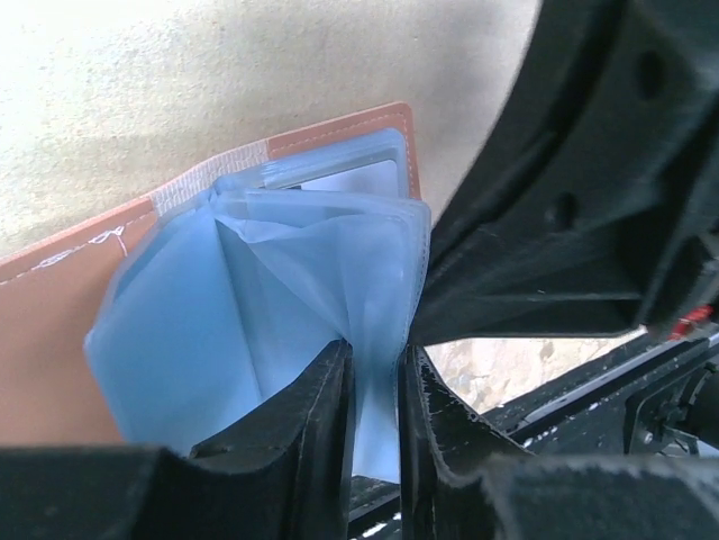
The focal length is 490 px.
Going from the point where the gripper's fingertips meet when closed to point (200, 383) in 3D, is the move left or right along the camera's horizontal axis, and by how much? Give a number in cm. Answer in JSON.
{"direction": "left", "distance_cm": 5.7}

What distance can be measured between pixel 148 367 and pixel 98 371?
1.3cm

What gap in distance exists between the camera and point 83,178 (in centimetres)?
13.9

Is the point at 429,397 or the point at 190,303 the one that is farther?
the point at 190,303

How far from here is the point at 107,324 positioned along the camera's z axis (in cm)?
14.4

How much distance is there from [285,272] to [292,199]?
0.02 metres

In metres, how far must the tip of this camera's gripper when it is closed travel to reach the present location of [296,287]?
0.03

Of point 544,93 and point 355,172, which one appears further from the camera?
point 355,172

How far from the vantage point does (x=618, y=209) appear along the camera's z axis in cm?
9.4

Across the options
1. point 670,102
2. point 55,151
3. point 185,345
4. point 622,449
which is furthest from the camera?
point 622,449

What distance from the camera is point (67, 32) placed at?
0.422ft

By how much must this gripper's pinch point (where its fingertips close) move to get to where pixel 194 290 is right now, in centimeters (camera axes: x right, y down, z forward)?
(-5.6, -1.9, 0.5)

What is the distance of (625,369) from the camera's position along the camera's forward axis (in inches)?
13.61

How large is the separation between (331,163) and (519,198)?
0.240 ft

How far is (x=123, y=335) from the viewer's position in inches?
5.71

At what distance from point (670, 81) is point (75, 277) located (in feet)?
0.50

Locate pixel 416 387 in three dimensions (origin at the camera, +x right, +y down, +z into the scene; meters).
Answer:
(0.012, 0.025, 0.101)

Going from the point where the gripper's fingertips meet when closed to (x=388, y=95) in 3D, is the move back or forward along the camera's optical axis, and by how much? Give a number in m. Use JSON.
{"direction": "forward", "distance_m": 0.031}

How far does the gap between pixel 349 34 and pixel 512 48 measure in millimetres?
80

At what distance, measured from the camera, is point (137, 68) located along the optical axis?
138 millimetres

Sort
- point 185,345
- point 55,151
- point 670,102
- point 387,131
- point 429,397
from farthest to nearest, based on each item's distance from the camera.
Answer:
point 387,131, point 185,345, point 55,151, point 429,397, point 670,102

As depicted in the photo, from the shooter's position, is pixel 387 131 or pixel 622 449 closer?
pixel 387 131

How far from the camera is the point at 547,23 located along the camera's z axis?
0.10 metres

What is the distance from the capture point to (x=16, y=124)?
0.423 feet

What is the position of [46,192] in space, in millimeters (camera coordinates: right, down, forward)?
(-83, -21, 136)

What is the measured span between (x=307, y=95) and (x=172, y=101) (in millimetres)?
42

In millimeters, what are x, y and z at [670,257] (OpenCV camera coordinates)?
(74, -3, 108)
